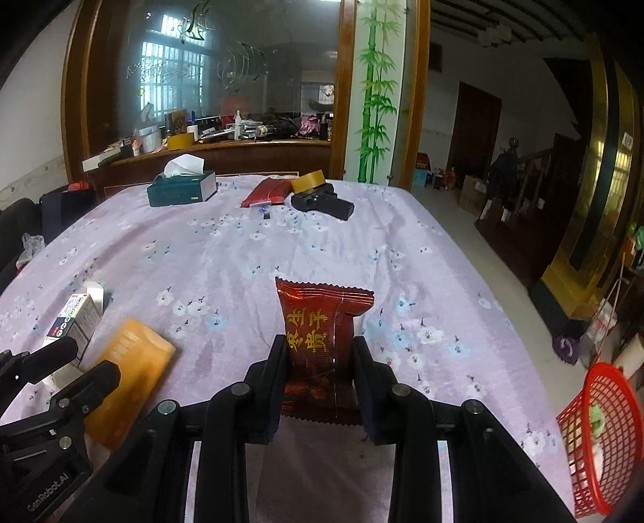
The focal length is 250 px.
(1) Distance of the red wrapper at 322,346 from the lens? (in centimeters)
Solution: 10.7
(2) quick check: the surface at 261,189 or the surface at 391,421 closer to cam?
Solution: surface at 391,421
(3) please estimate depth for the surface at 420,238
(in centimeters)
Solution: 37.5
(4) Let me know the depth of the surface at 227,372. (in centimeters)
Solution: 17.7
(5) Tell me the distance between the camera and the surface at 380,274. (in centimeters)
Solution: 29.1
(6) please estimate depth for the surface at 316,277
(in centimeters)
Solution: 28.0
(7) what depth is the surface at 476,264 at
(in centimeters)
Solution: 180.7
